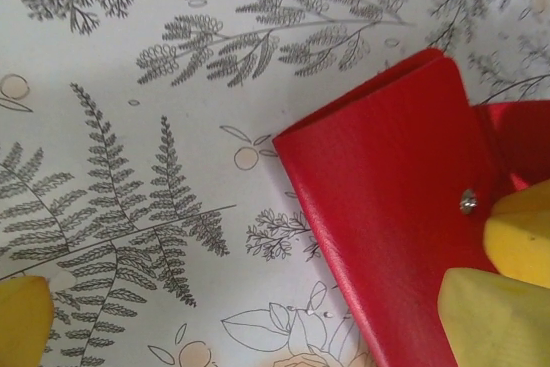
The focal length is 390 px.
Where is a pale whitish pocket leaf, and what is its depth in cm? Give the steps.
Position in the image: (250, 328)
Endpoints: (241, 342), (271, 319)
Size in pixels = sqrt((271 - 241)^2 + (342 - 319)^2) = 38 px
Real size ≈ 1.3 cm
Depth = focal length * real size / size in pixels = 390 * 1.3 / 38 = 13.3 cm
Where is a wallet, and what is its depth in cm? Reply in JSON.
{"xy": [399, 168], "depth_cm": 13.2}
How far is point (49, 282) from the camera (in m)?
0.113
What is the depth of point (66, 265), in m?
0.114
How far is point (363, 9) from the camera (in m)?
0.149
